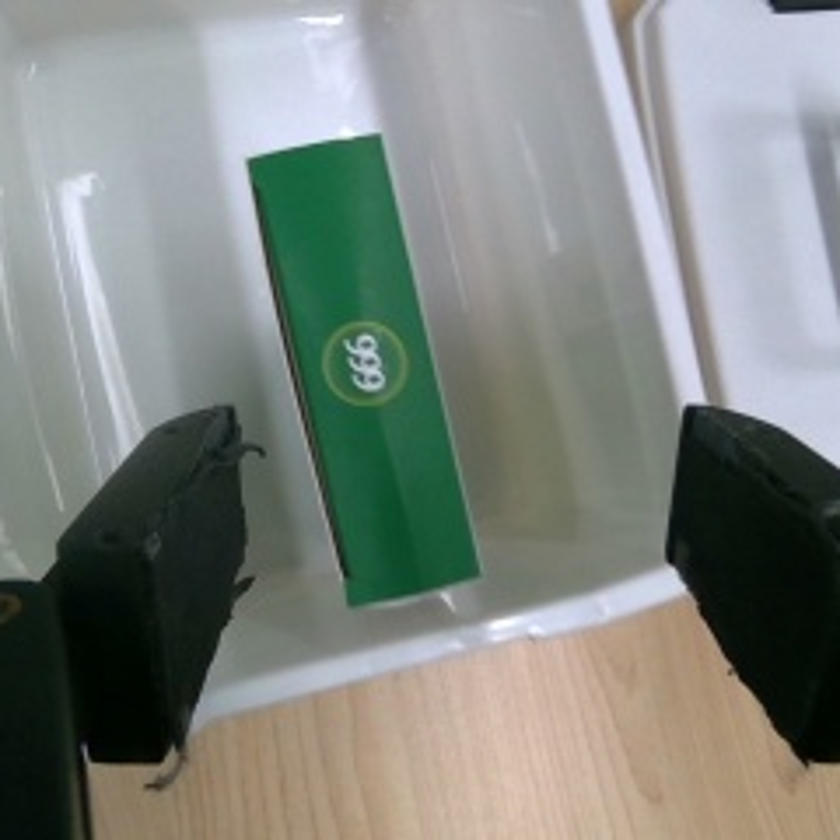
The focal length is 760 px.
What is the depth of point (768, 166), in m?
0.297
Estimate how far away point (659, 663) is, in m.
0.301
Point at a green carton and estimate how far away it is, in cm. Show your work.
Position in the image: (323, 190)
Edge pixels: (312, 148), (414, 592)
Size in the image = √((414 - 312)² + (592 - 148)²) = 456 px
Real size ≈ 9.0 cm
Distance = focal length × real size / size in the image = 760 × 9.0 / 456 = 15.0 cm
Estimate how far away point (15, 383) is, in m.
0.273
